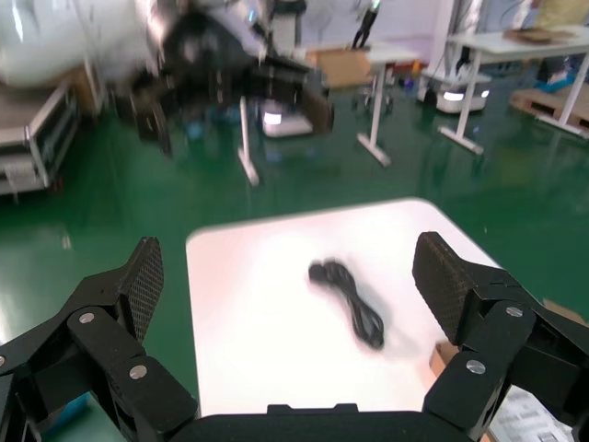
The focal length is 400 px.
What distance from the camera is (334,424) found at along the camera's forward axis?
0.225 ft

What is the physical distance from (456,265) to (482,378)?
0.174 ft

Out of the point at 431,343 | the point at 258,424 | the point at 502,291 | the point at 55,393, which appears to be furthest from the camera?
the point at 431,343

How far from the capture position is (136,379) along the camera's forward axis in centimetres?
7.6

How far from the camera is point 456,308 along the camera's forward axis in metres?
0.13

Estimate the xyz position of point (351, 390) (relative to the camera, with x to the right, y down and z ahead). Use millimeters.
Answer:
(71, 218, 517)

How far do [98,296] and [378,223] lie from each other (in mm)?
738

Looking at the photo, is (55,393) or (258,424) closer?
(258,424)

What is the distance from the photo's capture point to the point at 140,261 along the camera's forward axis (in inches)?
4.84

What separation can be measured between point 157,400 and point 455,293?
91mm

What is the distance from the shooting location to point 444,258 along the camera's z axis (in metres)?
0.13

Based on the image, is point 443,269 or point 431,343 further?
point 431,343

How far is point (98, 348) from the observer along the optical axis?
8.4 cm

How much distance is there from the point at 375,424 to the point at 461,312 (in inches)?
2.51

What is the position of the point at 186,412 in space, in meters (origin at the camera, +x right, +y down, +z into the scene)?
(-0.019, 0.034, 0.070)

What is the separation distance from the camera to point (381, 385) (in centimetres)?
52.7

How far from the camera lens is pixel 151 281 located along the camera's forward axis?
0.429 feet

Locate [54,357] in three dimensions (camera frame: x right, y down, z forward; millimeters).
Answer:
(-57, 33, 91)

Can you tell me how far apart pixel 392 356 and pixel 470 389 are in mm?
520

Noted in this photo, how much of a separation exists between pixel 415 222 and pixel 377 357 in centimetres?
34.1

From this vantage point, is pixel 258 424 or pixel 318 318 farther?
pixel 318 318

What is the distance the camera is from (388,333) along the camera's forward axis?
595 millimetres

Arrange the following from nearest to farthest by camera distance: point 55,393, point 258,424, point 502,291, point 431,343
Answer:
1. point 258,424
2. point 55,393
3. point 502,291
4. point 431,343
